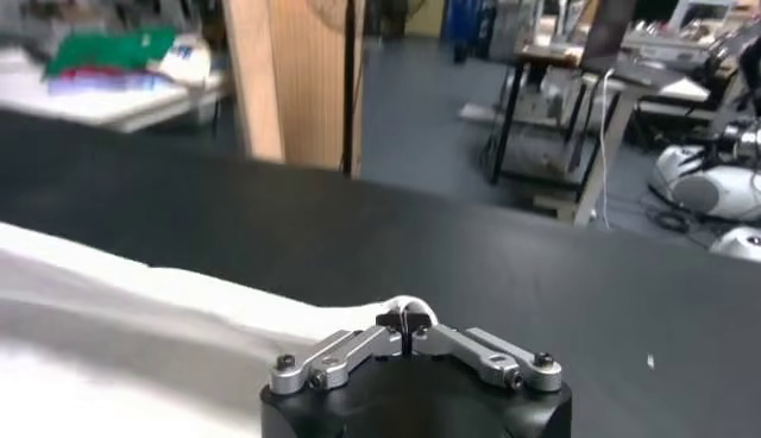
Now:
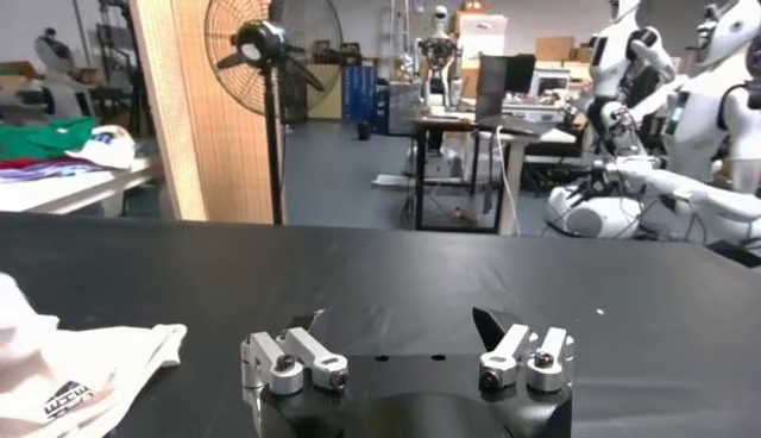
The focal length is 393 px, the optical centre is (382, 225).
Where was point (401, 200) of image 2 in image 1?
[484, 139]
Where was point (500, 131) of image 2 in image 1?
[608, 77]
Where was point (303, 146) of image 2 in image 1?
[394, 65]
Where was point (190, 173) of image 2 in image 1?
[266, 91]
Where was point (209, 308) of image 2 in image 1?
[224, 263]
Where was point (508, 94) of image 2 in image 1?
[639, 24]
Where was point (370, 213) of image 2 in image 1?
[449, 149]
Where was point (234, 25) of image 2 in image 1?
out of view
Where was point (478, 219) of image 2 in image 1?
[566, 171]
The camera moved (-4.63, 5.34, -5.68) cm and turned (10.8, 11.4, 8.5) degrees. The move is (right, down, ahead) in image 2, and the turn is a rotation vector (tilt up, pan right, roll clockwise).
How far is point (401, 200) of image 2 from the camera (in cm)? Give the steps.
Match in image 1: (484, 139)
Lens distortion: small
With the camera's turn undone = (484, 139) rotated by (-10.8, -11.4, -8.5) degrees = (395, 208)
Shift in y = 208 − 200 = 8 px, too small to triangulate
Depth ≈ 328.3 cm
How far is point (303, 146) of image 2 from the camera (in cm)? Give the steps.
Match in image 1: (394, 65)
Lens distortion: small
With the camera's turn undone = (394, 65) rotated by (-10.8, -11.4, -8.5) degrees = (299, 150)
Shift in x = 299 − 303 = -4 px, too small to triangulate
Depth ≈ 517.3 cm
